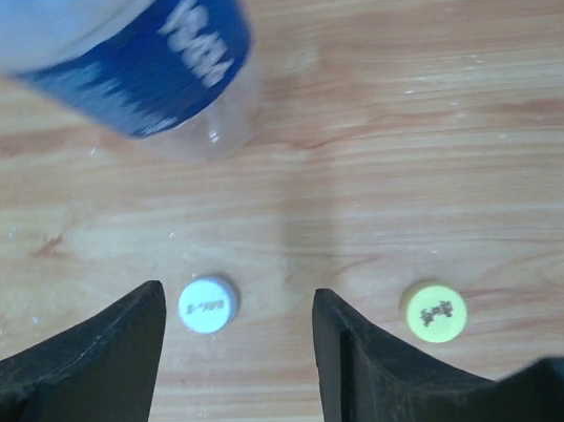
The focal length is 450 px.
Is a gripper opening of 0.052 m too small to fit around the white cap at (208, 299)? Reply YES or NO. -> NO.
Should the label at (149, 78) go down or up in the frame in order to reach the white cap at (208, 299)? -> Down.
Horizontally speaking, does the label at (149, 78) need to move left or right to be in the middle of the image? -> Right.
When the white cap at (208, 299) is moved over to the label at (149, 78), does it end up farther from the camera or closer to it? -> Closer.
